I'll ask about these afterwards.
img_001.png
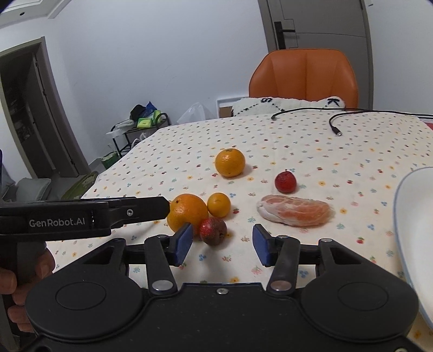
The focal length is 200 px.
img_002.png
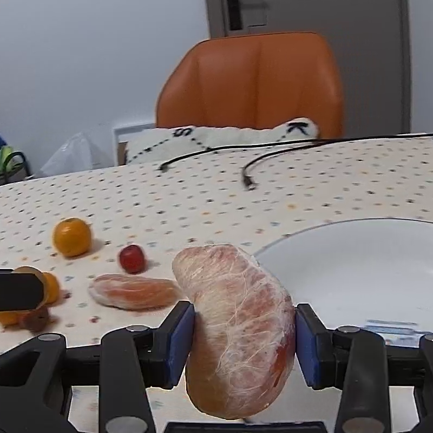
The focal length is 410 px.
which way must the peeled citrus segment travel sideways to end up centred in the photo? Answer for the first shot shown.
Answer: Left.
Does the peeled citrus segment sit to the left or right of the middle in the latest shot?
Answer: Left.
